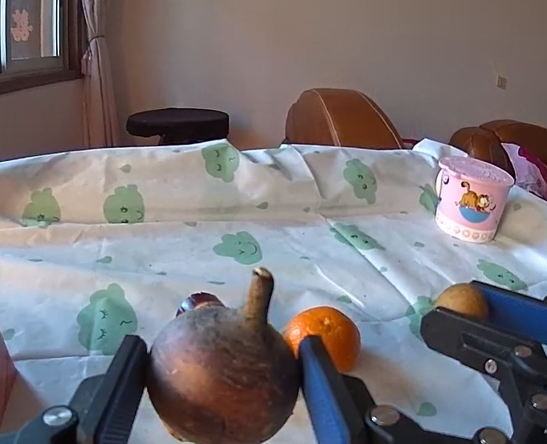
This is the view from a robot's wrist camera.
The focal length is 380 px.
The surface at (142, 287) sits 265 mm from the camera.
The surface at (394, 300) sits 290 mm from the camera.
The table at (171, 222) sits 389 mm from the camera.
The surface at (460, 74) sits 2357 mm from the camera.
